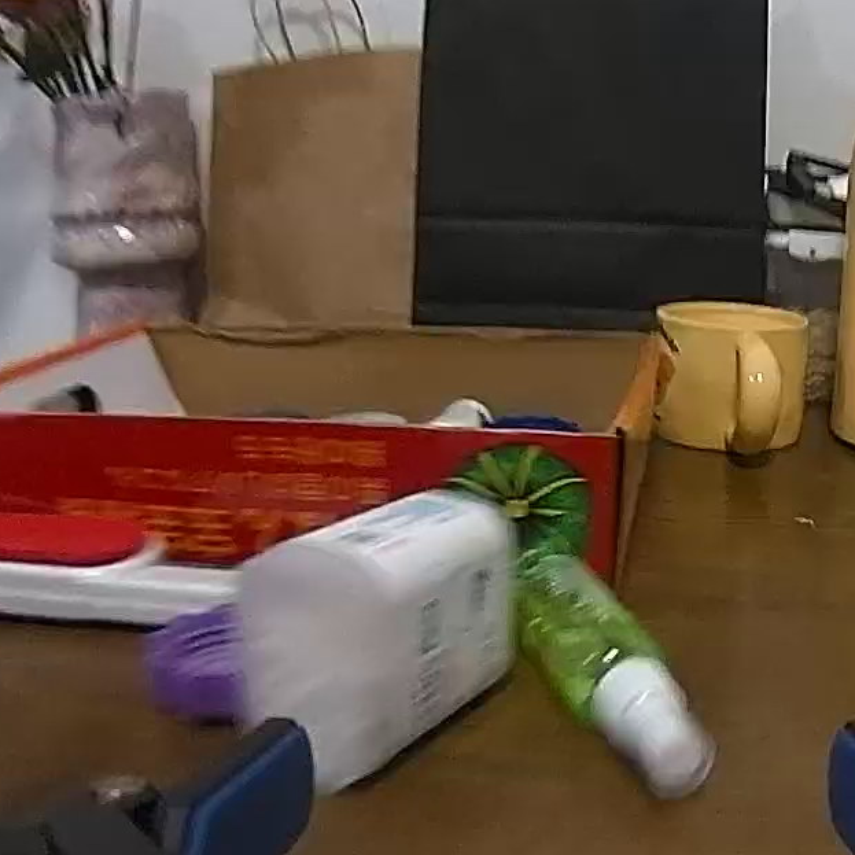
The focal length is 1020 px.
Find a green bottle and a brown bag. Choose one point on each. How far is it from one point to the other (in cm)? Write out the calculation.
Green bottle: pixel (583, 641), depth ≈ 30.7 cm
Brown bag: pixel (316, 139), depth ≈ 76.6 cm
Gap across the image ≈ 39.1 cm
Depth gap = 76.6 − 30.7 = 45.9 cm
Straight-line distance = √(gap across the image² + depth gap²) = √(39.1² + 45.9²) = 60.3 cm
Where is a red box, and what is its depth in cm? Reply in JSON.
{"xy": [187, 437], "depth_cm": 37.9}
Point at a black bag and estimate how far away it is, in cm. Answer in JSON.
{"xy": [590, 96], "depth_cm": 67.8}
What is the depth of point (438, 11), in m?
0.682
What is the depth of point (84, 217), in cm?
74.8
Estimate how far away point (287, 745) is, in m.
0.122
